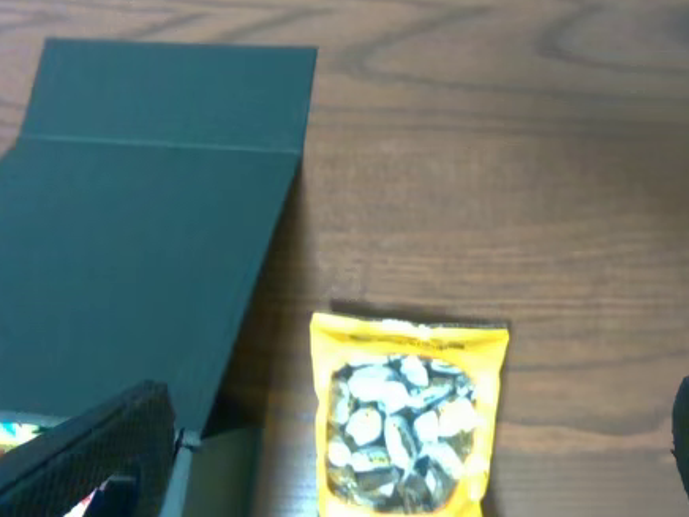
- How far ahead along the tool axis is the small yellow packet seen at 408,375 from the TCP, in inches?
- 5.7in
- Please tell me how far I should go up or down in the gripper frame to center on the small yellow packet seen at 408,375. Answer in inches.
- down: 4.4in
